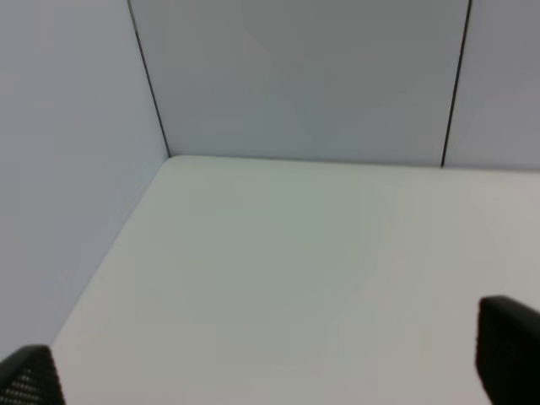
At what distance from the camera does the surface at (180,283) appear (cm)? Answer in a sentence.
The estimated depth of the surface at (180,283) from the camera is 54.1 cm.
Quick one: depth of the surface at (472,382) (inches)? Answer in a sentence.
From the lens, the surface at (472,382) is about 17.1 in away.
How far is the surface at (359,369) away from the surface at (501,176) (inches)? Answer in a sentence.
The direct distance between the surface at (359,369) and the surface at (501,176) works out to 14.9 in.
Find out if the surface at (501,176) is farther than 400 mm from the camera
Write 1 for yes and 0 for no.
1
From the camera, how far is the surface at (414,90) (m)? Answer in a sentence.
Seen from the camera, the surface at (414,90) lies at a depth of 0.648 m.
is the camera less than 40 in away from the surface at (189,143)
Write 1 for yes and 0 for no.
1
